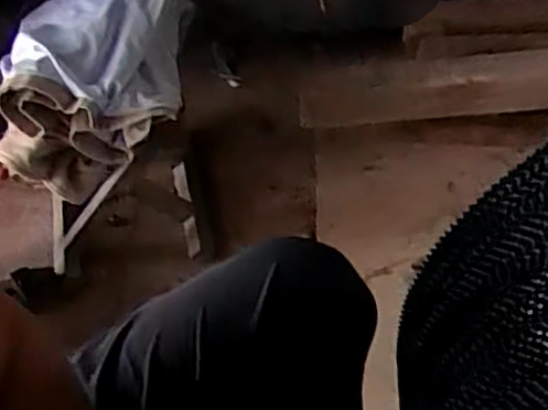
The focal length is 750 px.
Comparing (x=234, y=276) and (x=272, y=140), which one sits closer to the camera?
(x=234, y=276)

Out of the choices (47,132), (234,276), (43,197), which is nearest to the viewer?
(234,276)

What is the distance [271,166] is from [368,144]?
17.5cm

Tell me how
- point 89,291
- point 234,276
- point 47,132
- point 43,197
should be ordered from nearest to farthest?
point 234,276 → point 47,132 → point 89,291 → point 43,197

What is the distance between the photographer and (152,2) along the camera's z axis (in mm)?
1032

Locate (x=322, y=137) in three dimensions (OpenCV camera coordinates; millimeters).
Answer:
(86, -120, 1327)

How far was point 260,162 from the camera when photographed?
133.1 cm

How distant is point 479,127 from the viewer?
128.2cm

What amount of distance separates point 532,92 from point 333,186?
0.349 metres

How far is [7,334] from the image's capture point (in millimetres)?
450

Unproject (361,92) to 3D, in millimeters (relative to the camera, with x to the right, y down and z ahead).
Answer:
(135, -176, 1164)

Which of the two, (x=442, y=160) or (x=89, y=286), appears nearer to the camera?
(x=89, y=286)

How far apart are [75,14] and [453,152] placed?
66.8 cm

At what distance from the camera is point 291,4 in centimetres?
127.7

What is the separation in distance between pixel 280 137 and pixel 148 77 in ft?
1.424

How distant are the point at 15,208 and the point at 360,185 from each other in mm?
586

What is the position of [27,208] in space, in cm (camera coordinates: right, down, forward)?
(-41.8, 0.6, 127.0)

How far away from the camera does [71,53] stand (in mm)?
943

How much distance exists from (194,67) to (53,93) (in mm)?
697

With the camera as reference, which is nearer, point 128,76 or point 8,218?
point 128,76

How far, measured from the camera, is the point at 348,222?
4.006 feet

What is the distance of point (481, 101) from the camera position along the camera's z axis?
3.812 feet

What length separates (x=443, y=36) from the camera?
50.28 inches
